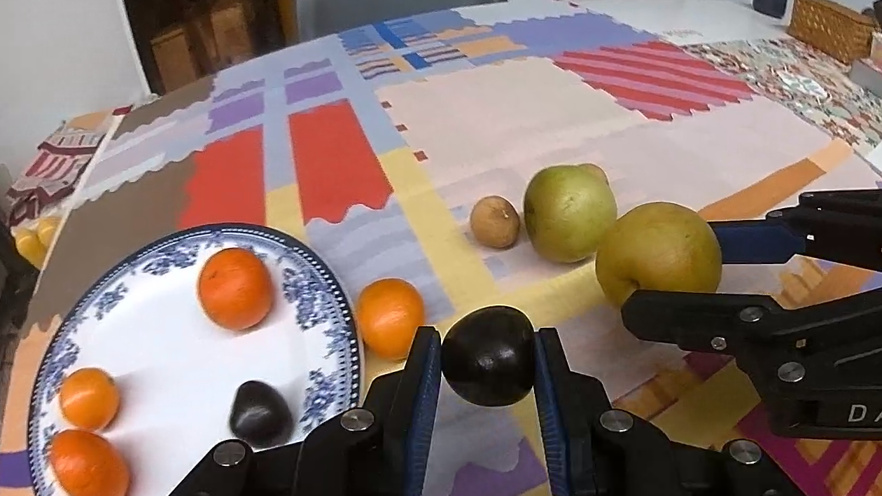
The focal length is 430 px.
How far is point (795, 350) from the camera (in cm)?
9.0
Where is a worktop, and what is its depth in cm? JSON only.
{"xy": [701, 120], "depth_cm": 33.9}
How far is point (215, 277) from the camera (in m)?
0.173
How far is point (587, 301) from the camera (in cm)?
20.2
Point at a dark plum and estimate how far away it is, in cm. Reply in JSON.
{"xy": [489, 366], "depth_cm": 11.0}
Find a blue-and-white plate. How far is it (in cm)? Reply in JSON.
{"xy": [334, 330], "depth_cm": 17.8}
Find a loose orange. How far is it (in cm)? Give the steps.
Pixel: (390, 317)
Opposite edges: (390, 277), (390, 361)
Apparent span = 361 - 277 = 84 px
True span ≈ 3.5 cm
Depth = focal length × true span / apparent span = 430 × 3.5 / 84 = 17.9 cm
